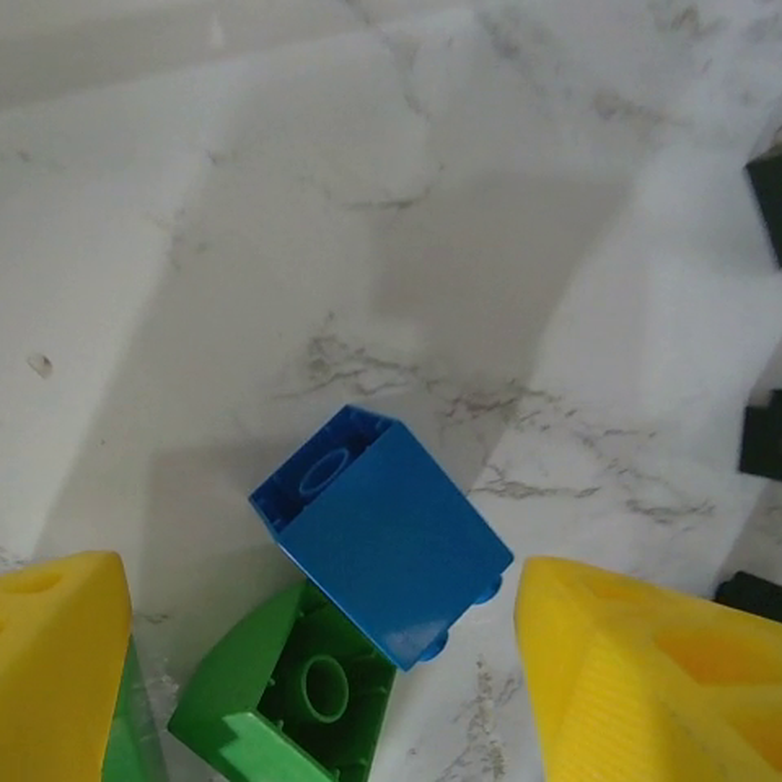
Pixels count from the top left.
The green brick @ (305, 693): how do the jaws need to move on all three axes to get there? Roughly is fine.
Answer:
0 centimetres to the left, 4 centimetres down and 1 centimetre forward
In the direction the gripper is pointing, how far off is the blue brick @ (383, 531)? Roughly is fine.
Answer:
2 centimetres
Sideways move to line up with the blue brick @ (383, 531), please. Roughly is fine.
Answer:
1 centimetre to the right
